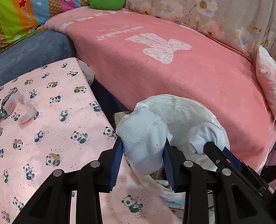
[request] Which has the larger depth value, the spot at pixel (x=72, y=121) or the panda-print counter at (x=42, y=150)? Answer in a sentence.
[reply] Between the spot at pixel (x=72, y=121) and the panda-print counter at (x=42, y=150), the more distant from the lens is the spot at pixel (x=72, y=121).
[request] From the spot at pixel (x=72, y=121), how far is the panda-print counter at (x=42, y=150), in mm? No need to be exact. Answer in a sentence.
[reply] The real-world distance between the spot at pixel (x=72, y=121) and the panda-print counter at (x=42, y=150) is approximately 99mm.
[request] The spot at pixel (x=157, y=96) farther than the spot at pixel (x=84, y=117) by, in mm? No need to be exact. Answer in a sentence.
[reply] Seen from the camera, the spot at pixel (x=157, y=96) lies further off than the spot at pixel (x=84, y=117) by about 42mm.
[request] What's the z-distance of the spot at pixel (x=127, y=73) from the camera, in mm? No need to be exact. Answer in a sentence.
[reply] Along the camera's viewing axis, the spot at pixel (x=127, y=73) is 449mm out.
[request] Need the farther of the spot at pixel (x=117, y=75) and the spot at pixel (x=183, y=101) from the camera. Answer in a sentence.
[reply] Between the spot at pixel (x=117, y=75) and the spot at pixel (x=183, y=101), the more distant from the lens is the spot at pixel (x=117, y=75).
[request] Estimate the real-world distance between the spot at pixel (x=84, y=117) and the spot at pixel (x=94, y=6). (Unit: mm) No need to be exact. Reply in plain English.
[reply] Straight-line distance, the spot at pixel (x=84, y=117) to the spot at pixel (x=94, y=6): 1132mm.
